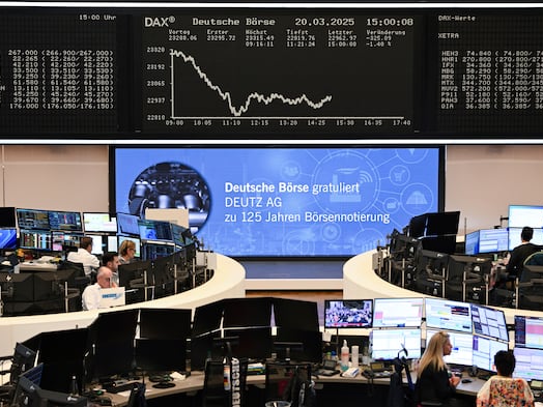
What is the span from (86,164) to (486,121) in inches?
210

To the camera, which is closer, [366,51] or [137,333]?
[137,333]

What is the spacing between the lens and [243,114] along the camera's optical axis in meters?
12.5

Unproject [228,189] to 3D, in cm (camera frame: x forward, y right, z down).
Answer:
(1391, -60, -20)

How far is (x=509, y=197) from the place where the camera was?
536 inches

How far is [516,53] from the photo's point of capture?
12.4m

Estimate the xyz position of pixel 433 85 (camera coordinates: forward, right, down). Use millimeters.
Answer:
(12518, 2050, -1494)

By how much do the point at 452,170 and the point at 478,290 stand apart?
4851 millimetres

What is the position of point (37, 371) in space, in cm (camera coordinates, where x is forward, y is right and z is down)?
(610, -143, 103)

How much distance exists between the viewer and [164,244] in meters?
11.4

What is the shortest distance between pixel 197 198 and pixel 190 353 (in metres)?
6.53

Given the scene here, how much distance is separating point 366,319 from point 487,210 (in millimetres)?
6507

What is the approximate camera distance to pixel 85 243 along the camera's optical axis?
11.1 m

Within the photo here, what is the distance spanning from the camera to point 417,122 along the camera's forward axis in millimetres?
12591

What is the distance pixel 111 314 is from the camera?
7150 mm

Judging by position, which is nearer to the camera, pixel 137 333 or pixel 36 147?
pixel 137 333

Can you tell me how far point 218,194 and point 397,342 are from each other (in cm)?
669

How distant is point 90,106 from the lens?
12.5m

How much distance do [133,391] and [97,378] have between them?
4.11 ft

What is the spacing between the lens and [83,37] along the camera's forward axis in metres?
12.3
